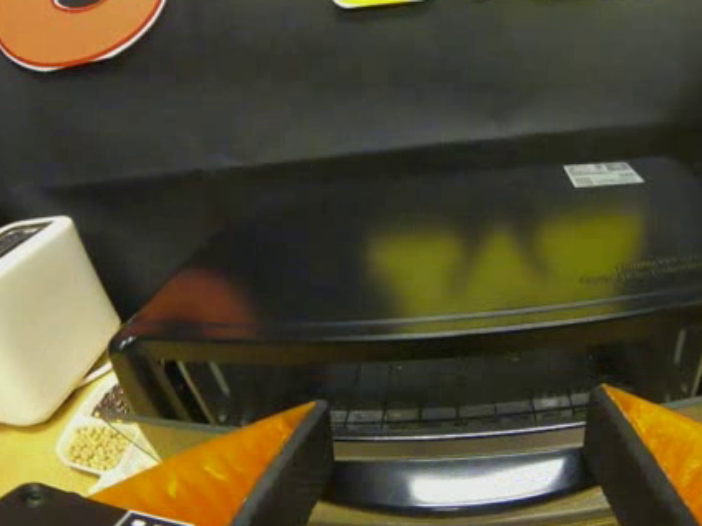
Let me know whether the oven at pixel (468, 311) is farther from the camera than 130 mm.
Yes
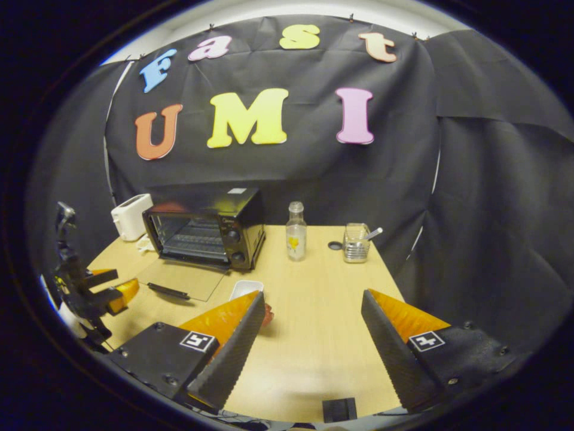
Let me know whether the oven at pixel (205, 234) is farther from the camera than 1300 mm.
No
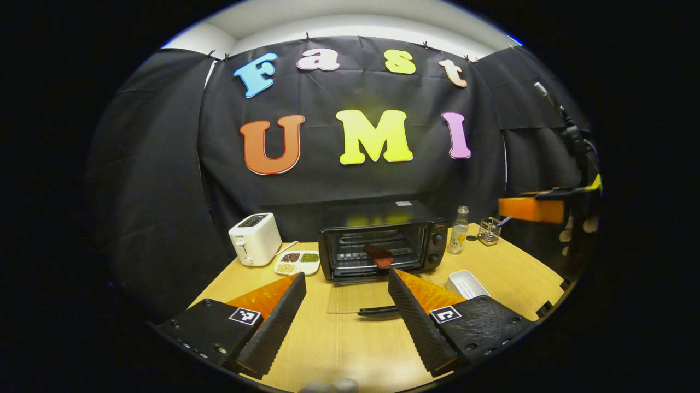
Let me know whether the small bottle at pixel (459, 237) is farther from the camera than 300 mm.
Yes
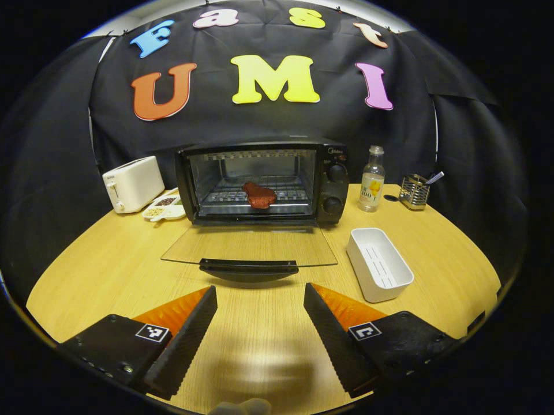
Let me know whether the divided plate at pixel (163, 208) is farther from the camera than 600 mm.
No
